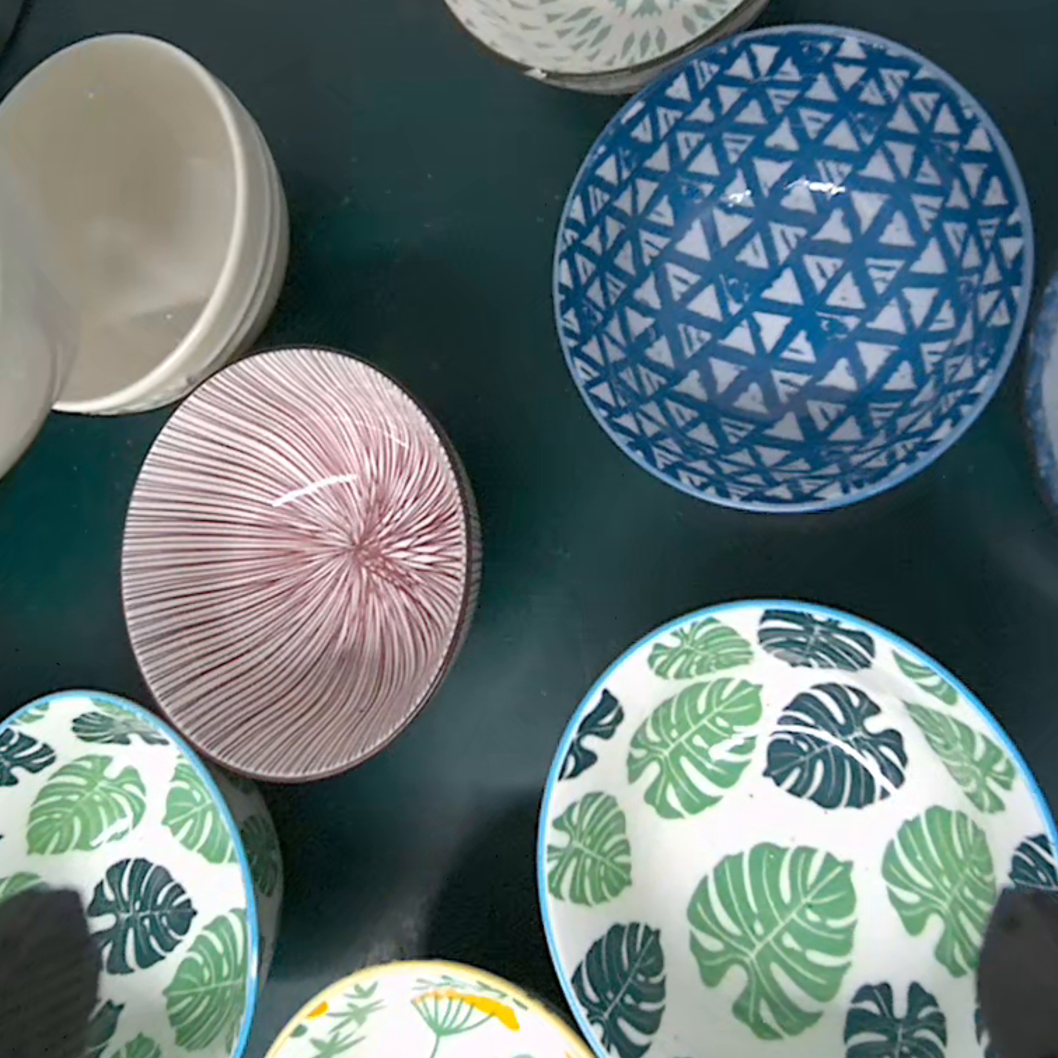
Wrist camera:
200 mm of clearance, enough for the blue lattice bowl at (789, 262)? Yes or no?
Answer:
yes
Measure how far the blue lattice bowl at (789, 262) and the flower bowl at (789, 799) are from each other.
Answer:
The Euclidean distance from the blue lattice bowl at (789, 262) to the flower bowl at (789, 799) measures 143 mm.
